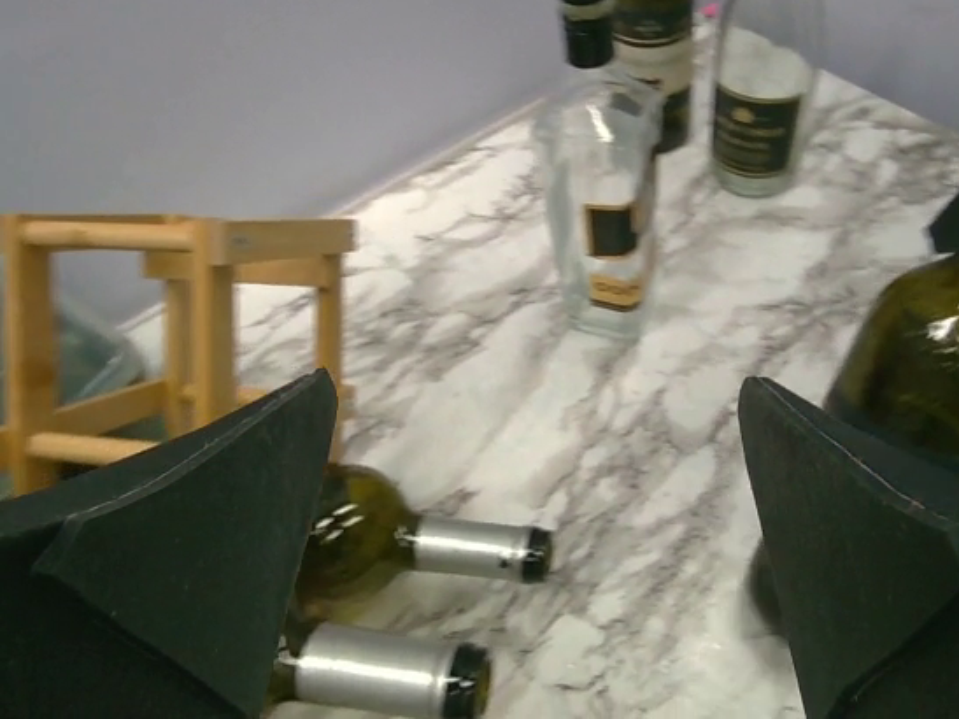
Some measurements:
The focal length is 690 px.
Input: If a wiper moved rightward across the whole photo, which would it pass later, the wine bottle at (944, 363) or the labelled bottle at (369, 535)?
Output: the wine bottle
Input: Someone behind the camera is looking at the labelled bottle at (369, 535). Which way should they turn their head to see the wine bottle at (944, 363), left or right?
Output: right
